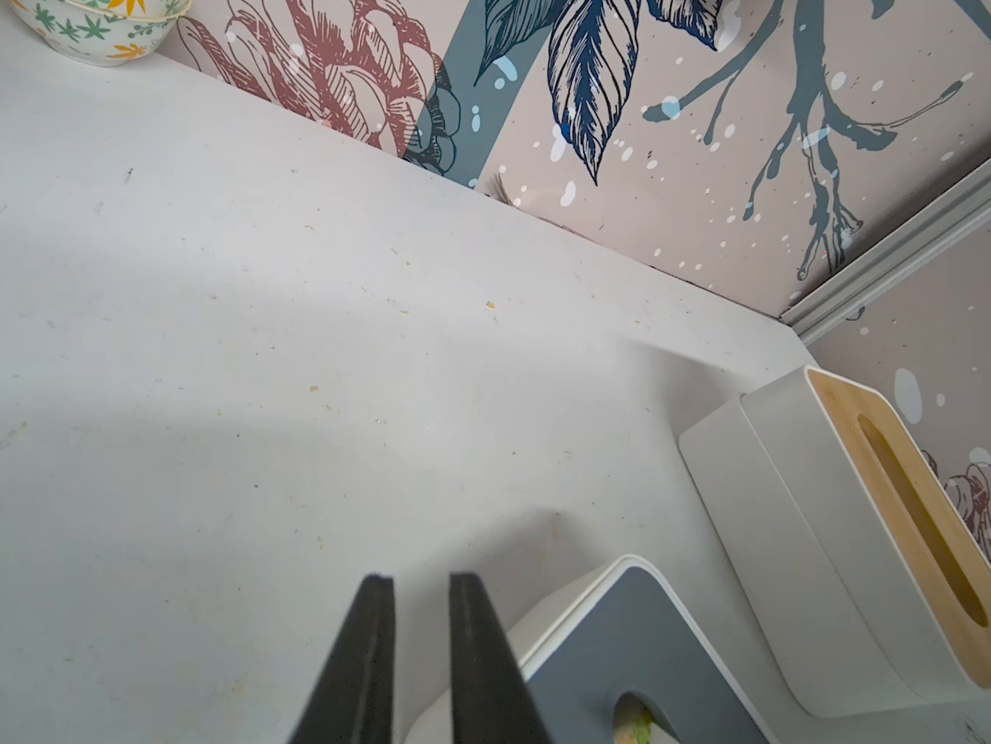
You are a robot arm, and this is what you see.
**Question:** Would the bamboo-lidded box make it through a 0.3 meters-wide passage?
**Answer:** yes

